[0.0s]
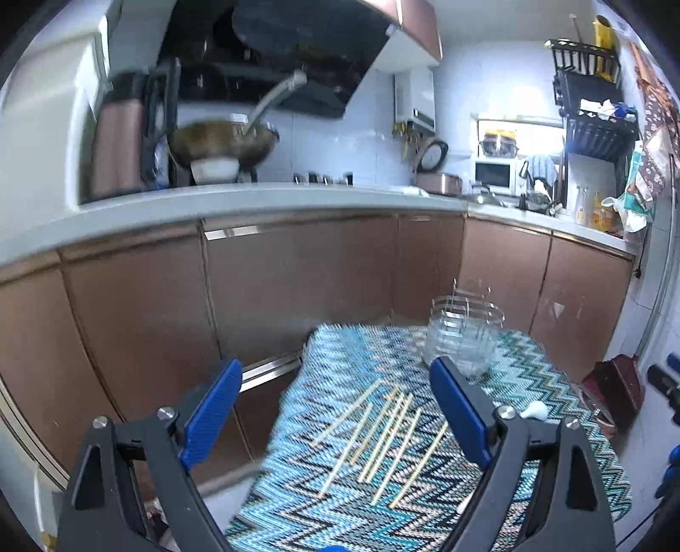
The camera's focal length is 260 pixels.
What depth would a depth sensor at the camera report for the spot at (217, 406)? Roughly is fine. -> It's roughly 9 centimeters from the lens.
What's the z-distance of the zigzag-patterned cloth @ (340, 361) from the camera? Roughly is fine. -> Maybe 52 centimeters.
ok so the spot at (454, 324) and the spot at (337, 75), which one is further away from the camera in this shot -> The spot at (337, 75) lies farther out.
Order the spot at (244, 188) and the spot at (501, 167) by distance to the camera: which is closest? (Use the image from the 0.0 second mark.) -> The nearer one is the spot at (244, 188).
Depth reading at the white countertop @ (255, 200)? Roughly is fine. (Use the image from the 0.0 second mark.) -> Somewhere near 44 centimeters.
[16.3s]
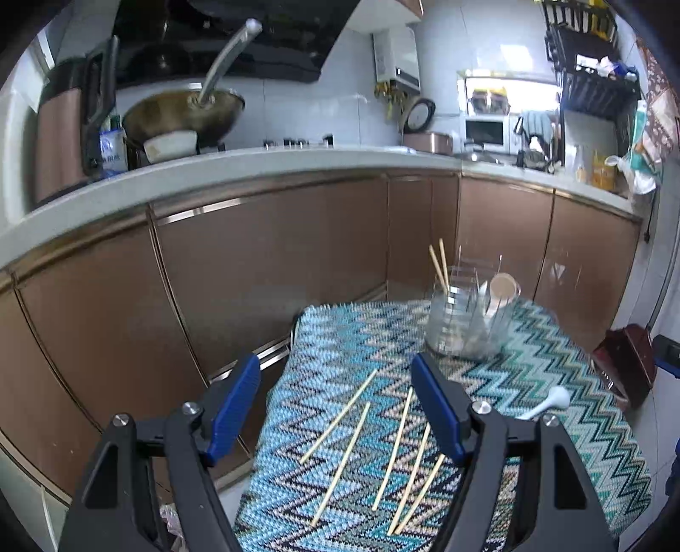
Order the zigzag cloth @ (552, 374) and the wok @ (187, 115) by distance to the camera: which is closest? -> The zigzag cloth is in front.
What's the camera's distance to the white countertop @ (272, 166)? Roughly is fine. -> Estimated at 40 centimeters.
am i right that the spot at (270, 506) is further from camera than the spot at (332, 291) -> no
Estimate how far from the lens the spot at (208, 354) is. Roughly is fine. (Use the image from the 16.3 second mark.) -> The camera is 43 centimeters from the spot at (208, 354).
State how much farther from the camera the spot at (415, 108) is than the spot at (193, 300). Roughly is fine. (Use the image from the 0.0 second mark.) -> Looks like 91 centimeters.
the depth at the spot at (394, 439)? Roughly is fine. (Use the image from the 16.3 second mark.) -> That's 29 centimeters.
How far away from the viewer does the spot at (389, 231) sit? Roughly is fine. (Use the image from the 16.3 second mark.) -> 72 centimeters or so.
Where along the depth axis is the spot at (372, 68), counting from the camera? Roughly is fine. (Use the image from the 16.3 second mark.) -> Its depth is about 115 centimeters.
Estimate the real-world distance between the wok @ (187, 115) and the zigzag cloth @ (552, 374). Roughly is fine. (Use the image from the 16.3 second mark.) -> The distance is about 86 centimeters.
